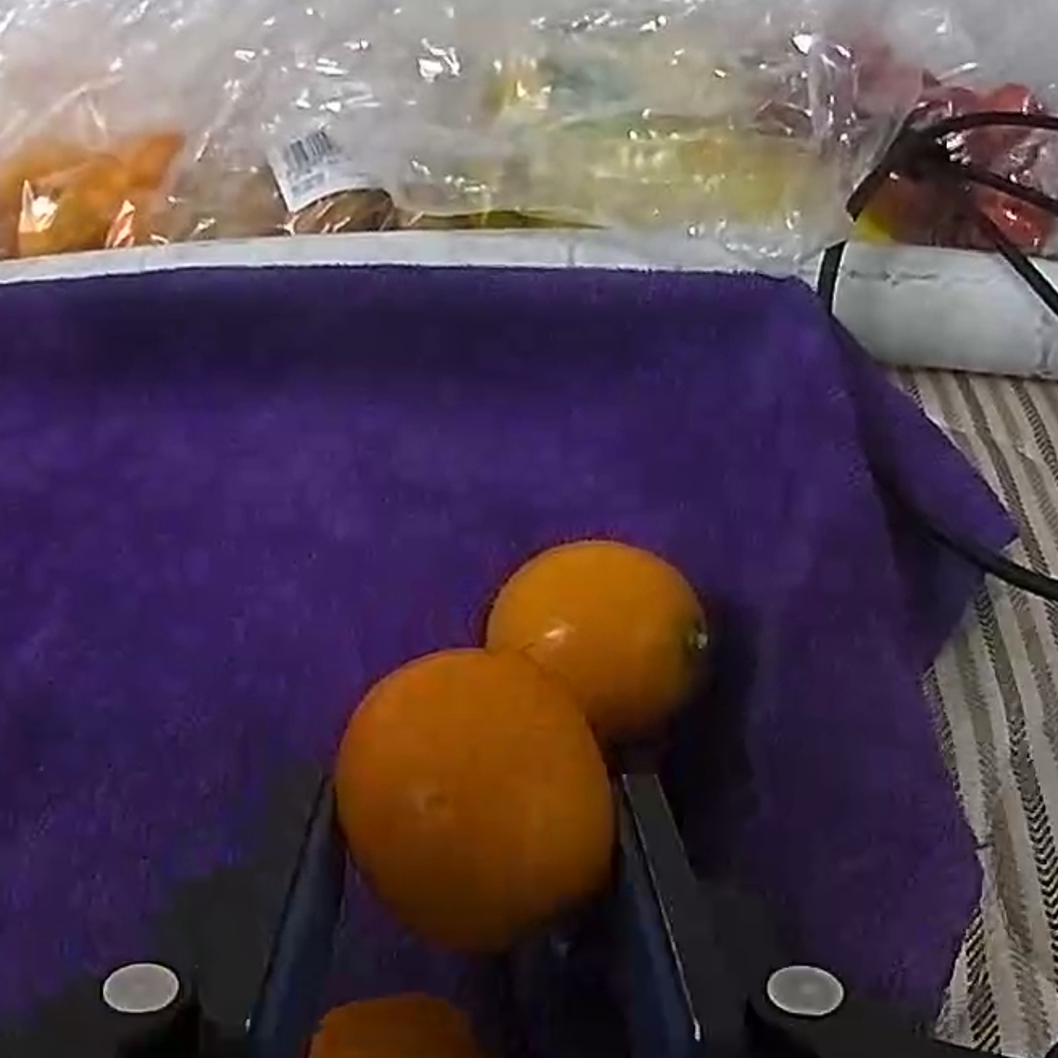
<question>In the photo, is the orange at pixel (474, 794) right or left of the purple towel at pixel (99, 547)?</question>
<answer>right</answer>
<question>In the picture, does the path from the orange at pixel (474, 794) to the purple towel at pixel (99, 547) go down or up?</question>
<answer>up</answer>
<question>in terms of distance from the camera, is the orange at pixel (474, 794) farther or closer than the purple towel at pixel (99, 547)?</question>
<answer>closer</answer>
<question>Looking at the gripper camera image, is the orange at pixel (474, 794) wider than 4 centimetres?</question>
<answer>no</answer>
